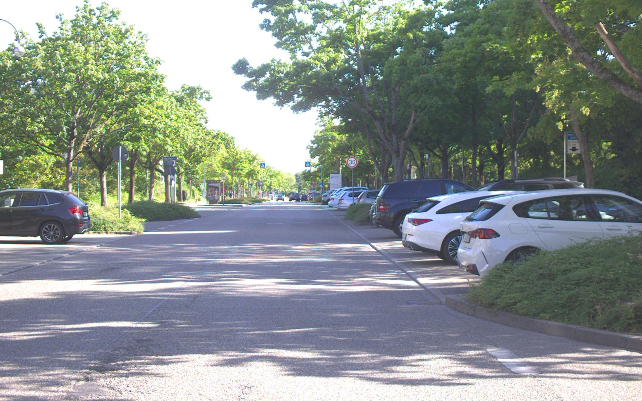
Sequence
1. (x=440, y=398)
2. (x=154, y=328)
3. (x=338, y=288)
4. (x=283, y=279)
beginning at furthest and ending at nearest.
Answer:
(x=283, y=279)
(x=338, y=288)
(x=154, y=328)
(x=440, y=398)

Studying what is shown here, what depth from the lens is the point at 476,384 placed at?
30.1 feet

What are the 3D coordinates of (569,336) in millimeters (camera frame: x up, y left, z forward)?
(-1467, -2643, 12083)

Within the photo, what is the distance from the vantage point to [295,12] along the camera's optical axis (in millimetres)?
47385

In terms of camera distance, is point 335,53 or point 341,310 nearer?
point 341,310

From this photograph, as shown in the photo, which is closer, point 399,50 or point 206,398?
point 206,398

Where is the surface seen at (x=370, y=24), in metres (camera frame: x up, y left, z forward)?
(7.40, -2.22, 49.58)

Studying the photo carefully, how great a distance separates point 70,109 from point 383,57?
27164 millimetres

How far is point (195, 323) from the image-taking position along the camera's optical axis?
43.1 feet

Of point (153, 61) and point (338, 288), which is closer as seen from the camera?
point (338, 288)

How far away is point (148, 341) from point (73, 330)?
50.4 inches

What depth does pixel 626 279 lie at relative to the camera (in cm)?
1256

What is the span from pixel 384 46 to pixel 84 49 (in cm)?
1583

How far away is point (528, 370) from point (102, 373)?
369cm

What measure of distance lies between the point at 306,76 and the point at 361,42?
3.05m

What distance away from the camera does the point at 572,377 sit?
9.56m

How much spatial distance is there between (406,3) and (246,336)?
147ft

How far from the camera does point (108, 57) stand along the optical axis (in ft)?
203

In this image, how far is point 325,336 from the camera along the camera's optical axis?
12.1m

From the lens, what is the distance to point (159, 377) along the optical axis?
9488mm

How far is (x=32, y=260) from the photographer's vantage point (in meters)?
25.1

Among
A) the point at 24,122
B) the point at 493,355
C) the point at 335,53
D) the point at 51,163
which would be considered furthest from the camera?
the point at 51,163

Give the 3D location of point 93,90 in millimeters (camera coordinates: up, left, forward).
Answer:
(5583, 11961, 60844)
